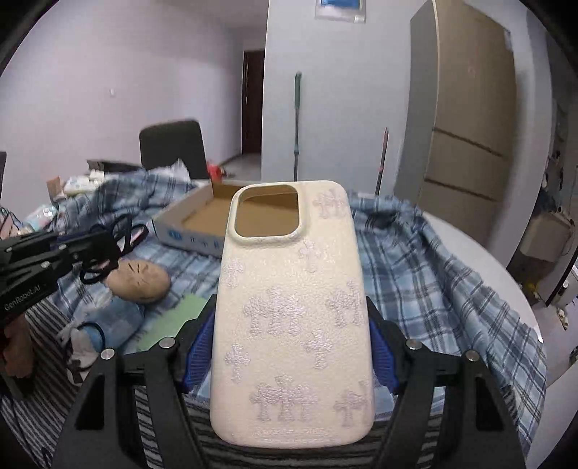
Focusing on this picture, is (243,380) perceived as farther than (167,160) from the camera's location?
No

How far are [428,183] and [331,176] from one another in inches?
27.40

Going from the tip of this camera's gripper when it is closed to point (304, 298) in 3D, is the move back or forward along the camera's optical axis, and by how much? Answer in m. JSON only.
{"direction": "back", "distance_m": 0.032}

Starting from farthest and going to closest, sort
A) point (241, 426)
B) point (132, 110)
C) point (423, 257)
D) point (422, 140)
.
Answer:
point (132, 110) > point (422, 140) > point (423, 257) > point (241, 426)

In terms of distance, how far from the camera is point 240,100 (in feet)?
11.368

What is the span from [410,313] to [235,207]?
0.226 m

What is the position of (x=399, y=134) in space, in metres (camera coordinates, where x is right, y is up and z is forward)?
(0.719, 0.688, 1.187)

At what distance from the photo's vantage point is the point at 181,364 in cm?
6.5

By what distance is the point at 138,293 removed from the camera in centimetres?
18.9

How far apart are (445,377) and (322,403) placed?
0.049m

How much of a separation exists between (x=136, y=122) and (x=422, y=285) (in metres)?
2.325

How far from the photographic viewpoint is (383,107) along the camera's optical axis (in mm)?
1122

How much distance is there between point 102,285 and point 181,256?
13.1 cm

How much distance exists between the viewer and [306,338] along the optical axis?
8.7 cm

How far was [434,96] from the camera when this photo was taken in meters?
0.679

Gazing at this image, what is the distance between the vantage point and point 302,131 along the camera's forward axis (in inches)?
51.91

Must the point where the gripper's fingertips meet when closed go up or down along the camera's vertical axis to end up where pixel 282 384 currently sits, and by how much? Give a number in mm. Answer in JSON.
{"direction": "down", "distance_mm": 21}

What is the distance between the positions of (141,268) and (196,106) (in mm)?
2949

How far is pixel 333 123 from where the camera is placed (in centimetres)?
125.3

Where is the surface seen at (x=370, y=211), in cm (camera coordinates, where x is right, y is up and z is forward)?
(15.3, 5.4, 39.0)

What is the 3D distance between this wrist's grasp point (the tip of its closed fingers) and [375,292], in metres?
0.168

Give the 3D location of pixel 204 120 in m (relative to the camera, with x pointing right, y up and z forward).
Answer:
(-1.168, 1.685, 2.607)

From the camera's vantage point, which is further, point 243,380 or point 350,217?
point 350,217

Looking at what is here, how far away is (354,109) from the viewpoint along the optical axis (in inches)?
46.19

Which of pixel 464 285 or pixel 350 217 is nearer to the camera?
pixel 350 217

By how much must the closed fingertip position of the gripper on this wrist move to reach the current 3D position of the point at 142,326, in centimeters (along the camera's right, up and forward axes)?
(-15.6, -5.5, 5.7)

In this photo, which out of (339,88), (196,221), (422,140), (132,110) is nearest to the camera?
(196,221)
